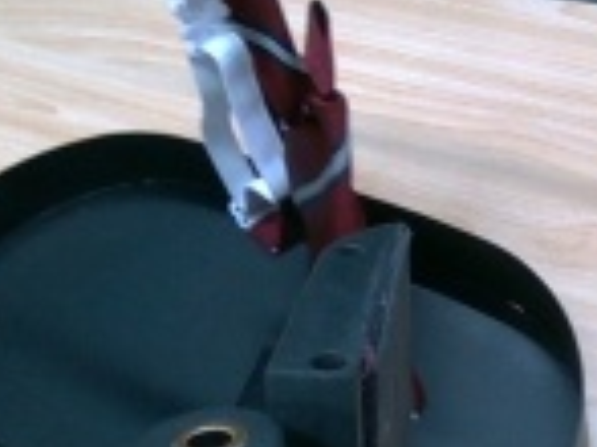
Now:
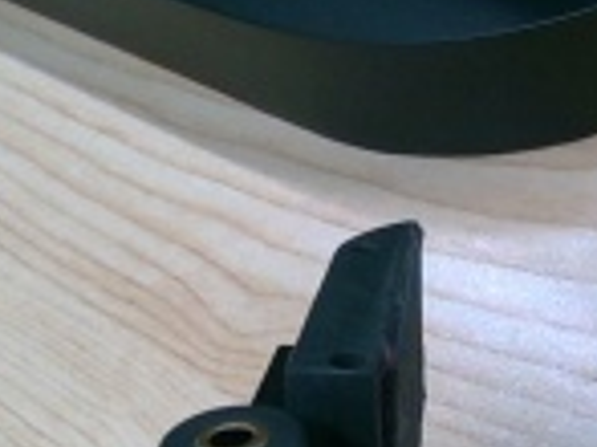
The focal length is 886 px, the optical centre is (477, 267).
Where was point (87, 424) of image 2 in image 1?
out of view
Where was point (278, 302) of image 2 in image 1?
out of view
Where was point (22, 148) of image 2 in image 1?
out of view
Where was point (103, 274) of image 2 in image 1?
out of view
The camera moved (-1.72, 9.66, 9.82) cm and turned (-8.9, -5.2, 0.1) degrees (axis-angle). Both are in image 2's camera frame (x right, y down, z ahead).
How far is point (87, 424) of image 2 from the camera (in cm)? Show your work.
Same point in image 1: out of view, so can't triangulate
Depth: about 15.7 cm
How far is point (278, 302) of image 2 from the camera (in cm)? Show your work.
Same point in image 1: out of view, so can't triangulate
Depth: about 16.3 cm
